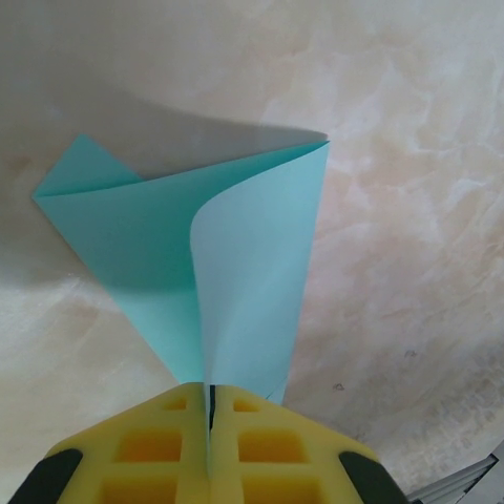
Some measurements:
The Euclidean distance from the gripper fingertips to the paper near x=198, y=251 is 40 mm.
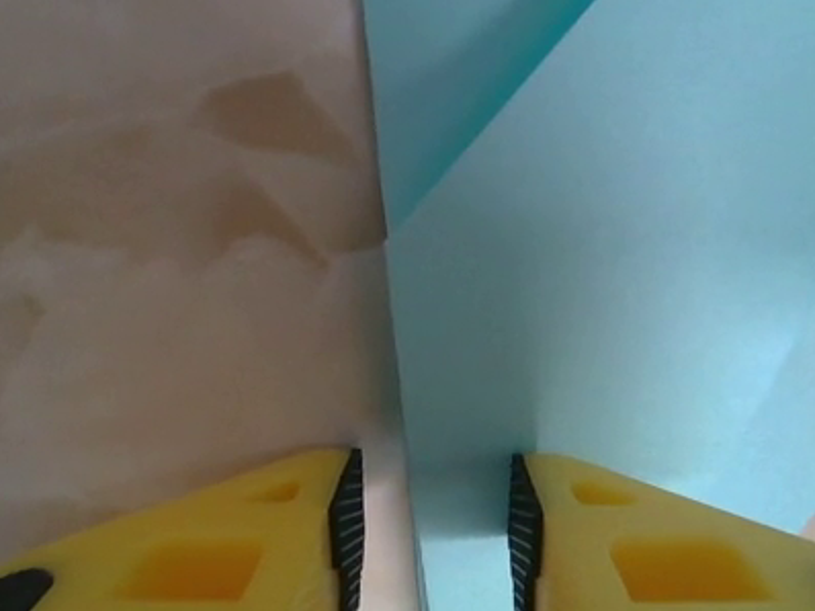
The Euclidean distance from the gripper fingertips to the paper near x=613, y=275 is 32 mm.
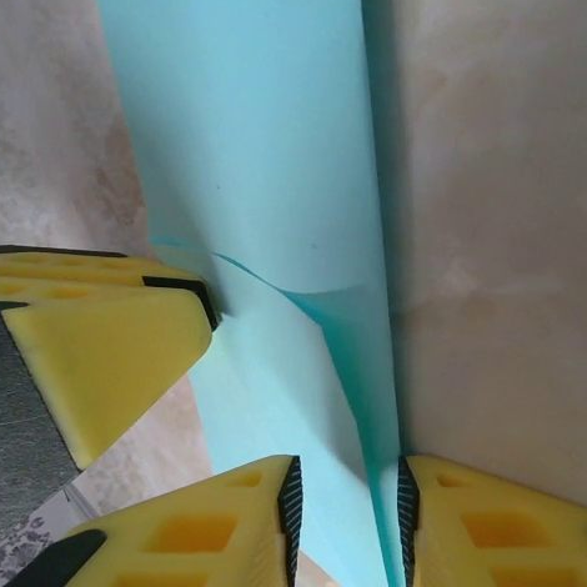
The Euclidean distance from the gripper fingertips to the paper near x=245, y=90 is 74 mm.
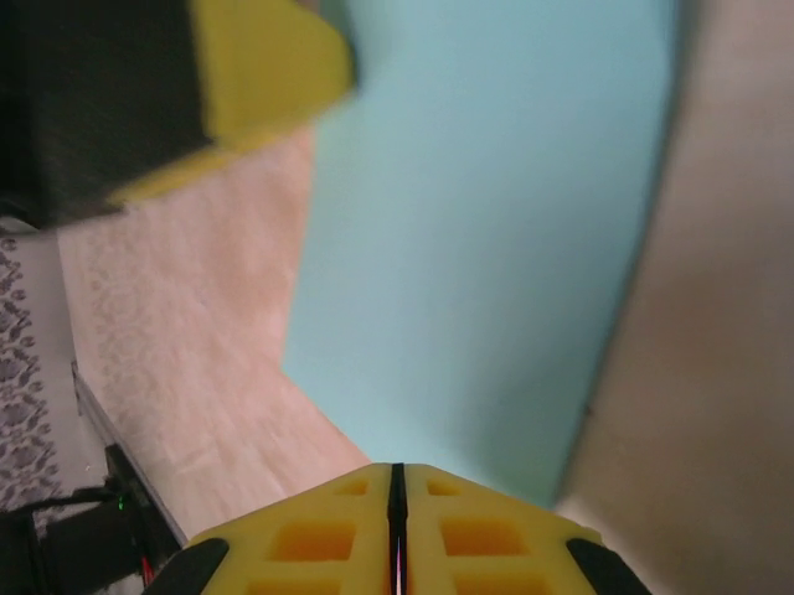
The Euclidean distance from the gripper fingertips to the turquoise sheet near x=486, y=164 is 65 mm.
